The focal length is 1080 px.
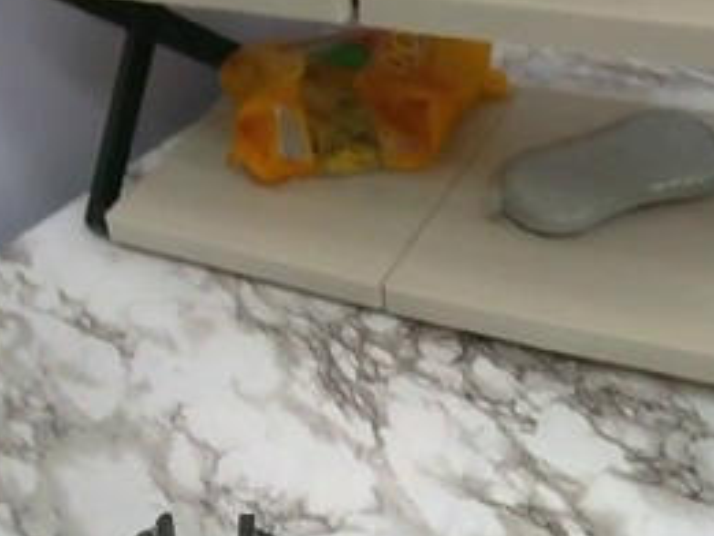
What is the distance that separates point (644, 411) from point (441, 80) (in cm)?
28.7

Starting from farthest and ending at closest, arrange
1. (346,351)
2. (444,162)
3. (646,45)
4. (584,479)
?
(444,162) > (346,351) > (584,479) > (646,45)

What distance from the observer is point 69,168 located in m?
0.892

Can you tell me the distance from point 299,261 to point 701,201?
0.265 metres

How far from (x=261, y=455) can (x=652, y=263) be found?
270 millimetres

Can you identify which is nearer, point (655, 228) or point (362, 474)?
point (362, 474)

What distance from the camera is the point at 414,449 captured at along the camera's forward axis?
64.3cm

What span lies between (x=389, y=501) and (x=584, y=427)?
123mm

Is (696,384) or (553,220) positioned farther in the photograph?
(553,220)

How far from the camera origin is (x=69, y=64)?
0.853 m

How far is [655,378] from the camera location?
664 mm

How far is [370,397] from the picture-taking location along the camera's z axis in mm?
678

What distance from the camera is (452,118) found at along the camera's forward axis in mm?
806

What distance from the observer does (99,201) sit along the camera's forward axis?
818mm

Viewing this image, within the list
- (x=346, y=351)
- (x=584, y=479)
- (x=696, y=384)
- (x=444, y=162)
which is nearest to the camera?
(x=584, y=479)

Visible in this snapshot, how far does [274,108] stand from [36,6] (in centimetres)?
20.6

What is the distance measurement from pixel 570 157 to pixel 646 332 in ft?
0.538

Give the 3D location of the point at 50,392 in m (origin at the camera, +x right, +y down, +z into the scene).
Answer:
(-0.209, 0.084, 0.715)

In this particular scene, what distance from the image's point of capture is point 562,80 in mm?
877

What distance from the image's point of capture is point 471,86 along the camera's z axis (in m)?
0.818

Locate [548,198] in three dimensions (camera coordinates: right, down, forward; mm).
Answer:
(125, -44, 737)

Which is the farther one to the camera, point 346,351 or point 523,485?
point 346,351

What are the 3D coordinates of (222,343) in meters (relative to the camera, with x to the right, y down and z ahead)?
(-0.092, 0.052, 0.729)
